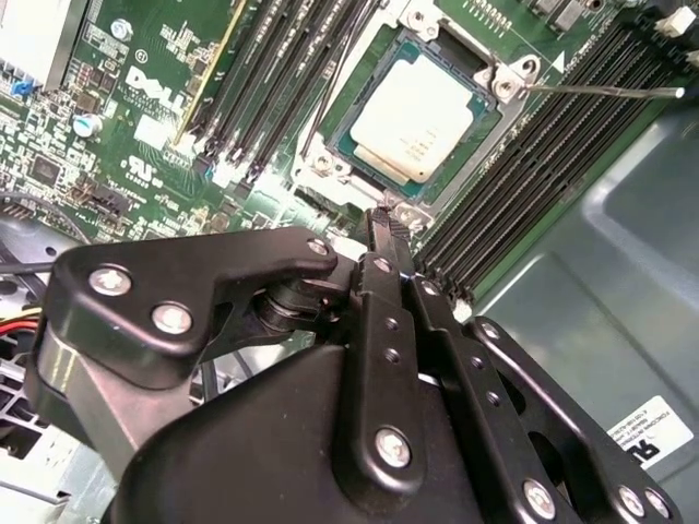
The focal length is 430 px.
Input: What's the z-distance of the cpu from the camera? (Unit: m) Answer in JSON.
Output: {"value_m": 0.184}
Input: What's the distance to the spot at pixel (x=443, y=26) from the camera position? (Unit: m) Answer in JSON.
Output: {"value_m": 0.172}
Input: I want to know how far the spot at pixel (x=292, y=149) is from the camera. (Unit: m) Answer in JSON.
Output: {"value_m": 0.198}
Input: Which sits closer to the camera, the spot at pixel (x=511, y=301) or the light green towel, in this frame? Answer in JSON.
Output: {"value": null}
